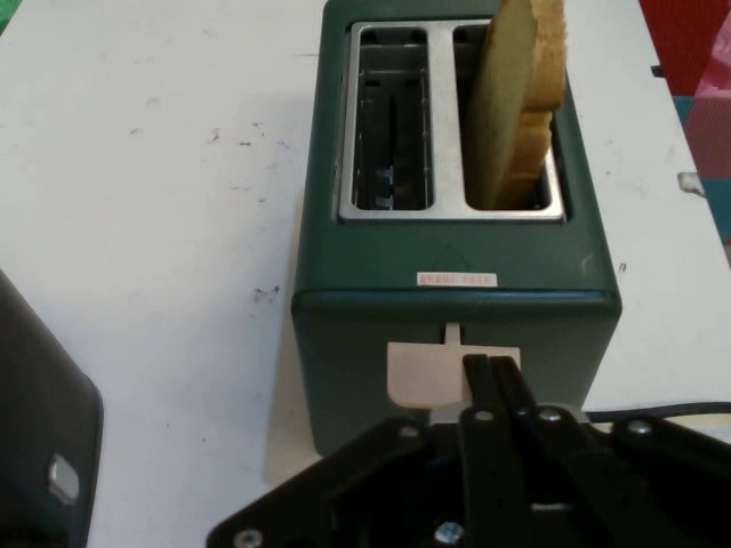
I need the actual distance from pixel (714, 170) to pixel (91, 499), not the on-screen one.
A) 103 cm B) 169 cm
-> A
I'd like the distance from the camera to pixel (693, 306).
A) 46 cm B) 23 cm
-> A
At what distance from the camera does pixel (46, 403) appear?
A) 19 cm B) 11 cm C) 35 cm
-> C
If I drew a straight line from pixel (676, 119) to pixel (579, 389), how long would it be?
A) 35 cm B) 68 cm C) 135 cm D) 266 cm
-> A
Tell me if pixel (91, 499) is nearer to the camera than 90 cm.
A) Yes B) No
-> A
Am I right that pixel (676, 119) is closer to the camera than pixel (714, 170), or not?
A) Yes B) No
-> A
